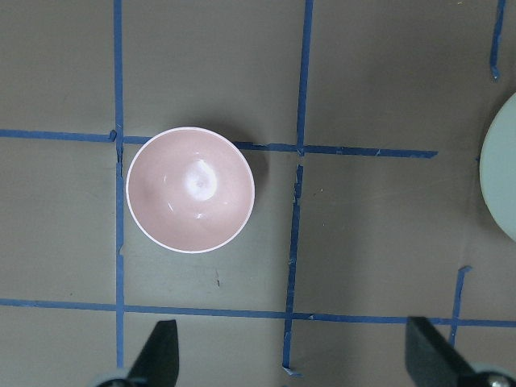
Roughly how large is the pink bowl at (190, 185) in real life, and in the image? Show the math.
Physical span ≈ 15.0 cm
Opposite edges: (126, 190), (254, 190)
Span in the image = 254 - 126 = 128 px
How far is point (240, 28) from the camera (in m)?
0.475
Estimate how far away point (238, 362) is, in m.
0.545
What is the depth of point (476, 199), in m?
0.510
